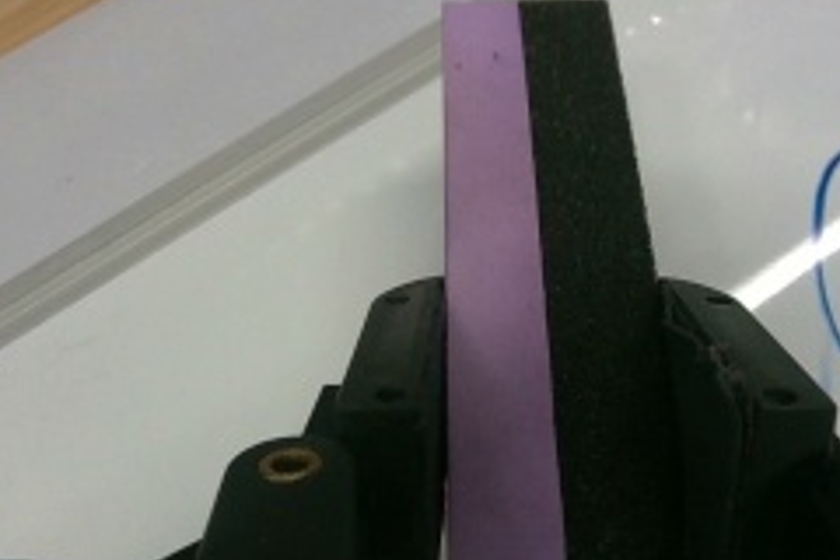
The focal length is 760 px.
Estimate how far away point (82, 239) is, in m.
0.194
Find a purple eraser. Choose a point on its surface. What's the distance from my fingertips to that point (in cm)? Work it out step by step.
Where the fingertips would meet: pixel (548, 362), depth ≈ 11.2 cm
Purple eraser: pixel (509, 537), depth ≈ 8.6 cm
Ahead = object depth - fingertip depth = 8.6 - 11.2 = -2.6 cm
Right of the fingertips ≈ -0.7 cm
Down from the fingertips ≈ 1.8 cm
Straight-line distance = sqrt(ahead^2 + right^2 + down^2) = sqrt((-2.6)^2 + (-0.7)^2 + 1.8^2) = 3.2 cm
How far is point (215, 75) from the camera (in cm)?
22.7
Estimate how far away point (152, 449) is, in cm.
16.1
